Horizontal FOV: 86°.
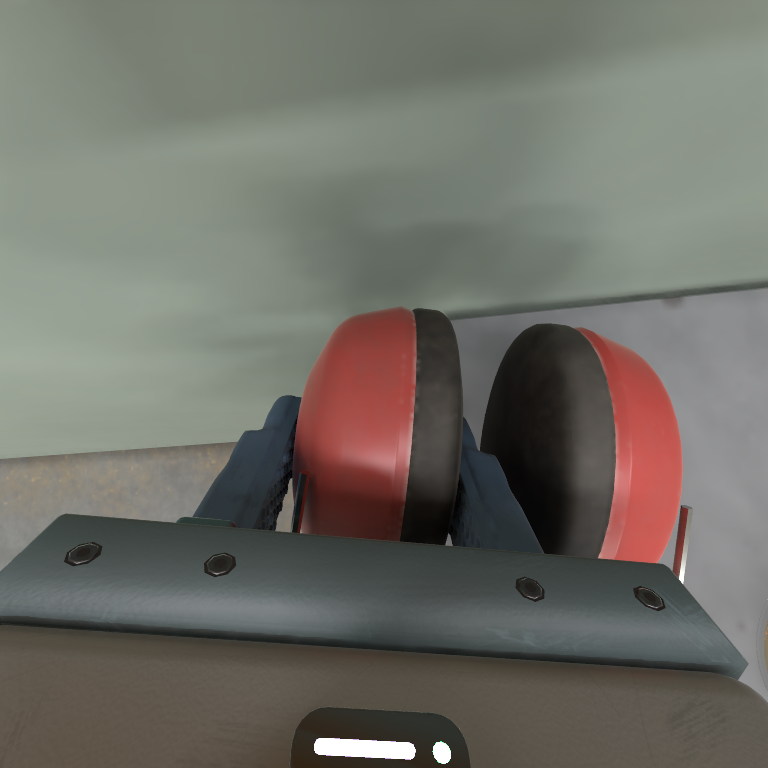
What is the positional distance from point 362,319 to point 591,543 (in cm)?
9.3

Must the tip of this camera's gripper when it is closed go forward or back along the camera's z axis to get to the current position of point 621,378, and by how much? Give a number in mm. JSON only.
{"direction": "back", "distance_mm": 43}

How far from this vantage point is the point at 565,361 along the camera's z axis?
12.3 cm

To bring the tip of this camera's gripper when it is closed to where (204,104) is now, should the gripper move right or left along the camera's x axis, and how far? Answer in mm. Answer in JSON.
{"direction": "left", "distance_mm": 42}

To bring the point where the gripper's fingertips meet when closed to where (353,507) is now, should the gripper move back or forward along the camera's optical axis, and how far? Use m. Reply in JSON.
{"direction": "back", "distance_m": 0.052}

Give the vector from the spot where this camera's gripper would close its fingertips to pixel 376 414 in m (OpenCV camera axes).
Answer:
(0.003, -0.009, -0.052)

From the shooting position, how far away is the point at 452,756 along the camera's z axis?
0.044 meters

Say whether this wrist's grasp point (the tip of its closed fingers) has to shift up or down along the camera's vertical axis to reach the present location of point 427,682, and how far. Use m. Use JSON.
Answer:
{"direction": "down", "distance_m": 0.021}

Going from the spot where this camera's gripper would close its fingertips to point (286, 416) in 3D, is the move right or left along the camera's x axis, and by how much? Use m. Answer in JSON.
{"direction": "left", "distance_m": 0.028}

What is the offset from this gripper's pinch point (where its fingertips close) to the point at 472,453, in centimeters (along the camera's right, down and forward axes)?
(3.4, 0.5, -3.1)

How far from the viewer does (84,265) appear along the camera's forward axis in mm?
187

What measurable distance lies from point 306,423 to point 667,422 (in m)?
0.105

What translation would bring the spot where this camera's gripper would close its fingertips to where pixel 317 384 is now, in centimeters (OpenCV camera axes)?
(-1.4, -1.7, -3.9)

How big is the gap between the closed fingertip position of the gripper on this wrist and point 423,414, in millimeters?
56

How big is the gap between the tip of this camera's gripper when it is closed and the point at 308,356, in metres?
0.208

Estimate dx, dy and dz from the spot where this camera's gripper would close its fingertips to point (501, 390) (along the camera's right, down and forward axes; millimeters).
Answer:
(51, -14, -1)

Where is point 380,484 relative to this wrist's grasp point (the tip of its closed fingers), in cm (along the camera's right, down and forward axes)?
(0.5, 1.0, -5.4)

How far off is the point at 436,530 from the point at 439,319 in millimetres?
63

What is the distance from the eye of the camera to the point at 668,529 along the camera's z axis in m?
0.119

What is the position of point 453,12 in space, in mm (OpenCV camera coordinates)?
(15, -82, 91)
